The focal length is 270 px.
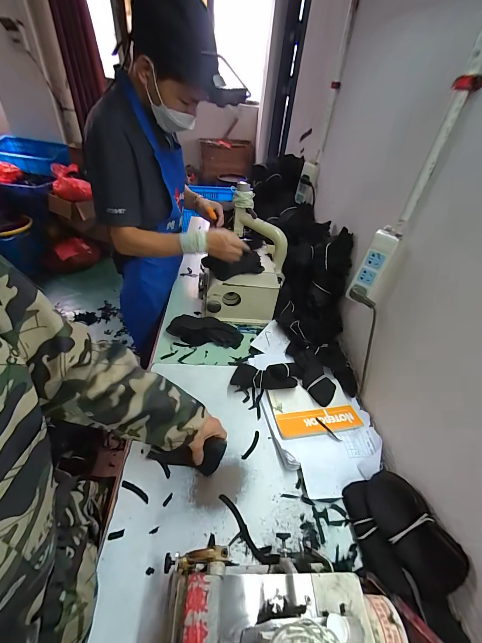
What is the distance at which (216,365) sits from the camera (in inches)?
29.41

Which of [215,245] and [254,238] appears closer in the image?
[215,245]

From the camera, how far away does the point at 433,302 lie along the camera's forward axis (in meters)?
0.56

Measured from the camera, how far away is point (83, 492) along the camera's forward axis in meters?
0.45

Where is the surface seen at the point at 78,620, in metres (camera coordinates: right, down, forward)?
(-0.192, 0.352, 0.315)

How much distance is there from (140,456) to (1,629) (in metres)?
0.31

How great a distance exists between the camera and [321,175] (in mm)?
1119

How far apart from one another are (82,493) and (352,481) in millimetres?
496

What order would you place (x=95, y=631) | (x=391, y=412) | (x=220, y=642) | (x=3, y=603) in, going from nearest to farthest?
(x=3, y=603) < (x=220, y=642) < (x=95, y=631) < (x=391, y=412)

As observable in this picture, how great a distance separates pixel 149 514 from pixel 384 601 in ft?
1.21

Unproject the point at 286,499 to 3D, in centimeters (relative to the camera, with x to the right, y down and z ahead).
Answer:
(8.8, 34.3, 51.5)

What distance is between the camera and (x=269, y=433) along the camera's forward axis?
610 millimetres

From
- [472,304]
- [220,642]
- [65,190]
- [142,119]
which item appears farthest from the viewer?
[65,190]

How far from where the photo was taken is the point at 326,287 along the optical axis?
0.79 meters

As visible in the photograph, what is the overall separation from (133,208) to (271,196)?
27.69 inches

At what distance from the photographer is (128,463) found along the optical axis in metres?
0.53

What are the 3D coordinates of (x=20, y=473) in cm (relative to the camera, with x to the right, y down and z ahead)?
(-18.9, 13.0, 22.9)

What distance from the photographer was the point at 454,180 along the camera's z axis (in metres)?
0.48

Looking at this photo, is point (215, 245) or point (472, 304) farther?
point (215, 245)

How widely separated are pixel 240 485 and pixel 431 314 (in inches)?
20.71

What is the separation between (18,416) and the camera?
0.23 metres

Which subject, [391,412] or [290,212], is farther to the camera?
[290,212]

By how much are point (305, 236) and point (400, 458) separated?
74.0 cm
